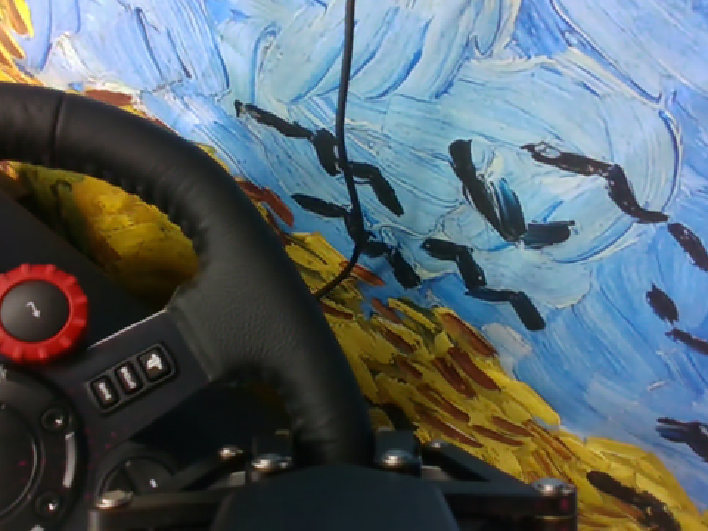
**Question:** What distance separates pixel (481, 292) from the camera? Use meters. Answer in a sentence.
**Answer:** The camera is separated from pixel (481, 292) by 0.338 meters.

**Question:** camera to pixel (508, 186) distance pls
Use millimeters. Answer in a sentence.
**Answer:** From the viewpoint of this photo, pixel (508, 186) is 318 millimeters away.

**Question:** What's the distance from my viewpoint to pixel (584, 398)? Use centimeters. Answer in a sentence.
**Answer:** In this image, the depth of pixel (584, 398) is roughly 34.6 centimeters.

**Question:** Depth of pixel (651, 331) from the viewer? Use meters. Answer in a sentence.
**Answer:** The distance from the camera to pixel (651, 331) is 0.327 meters.

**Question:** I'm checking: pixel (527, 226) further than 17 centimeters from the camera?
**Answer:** yes

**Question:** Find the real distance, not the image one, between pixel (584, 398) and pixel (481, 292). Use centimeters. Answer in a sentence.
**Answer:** Measured in 3D, the distance from pixel (584, 398) to pixel (481, 292) is 7.7 centimeters.

